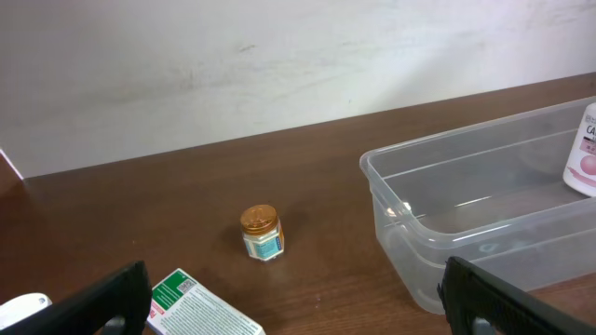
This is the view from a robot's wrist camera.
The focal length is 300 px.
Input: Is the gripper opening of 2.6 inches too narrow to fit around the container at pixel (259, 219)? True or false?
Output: false
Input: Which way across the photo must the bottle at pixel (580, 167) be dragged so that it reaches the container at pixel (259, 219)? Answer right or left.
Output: left
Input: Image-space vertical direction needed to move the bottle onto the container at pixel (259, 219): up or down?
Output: down
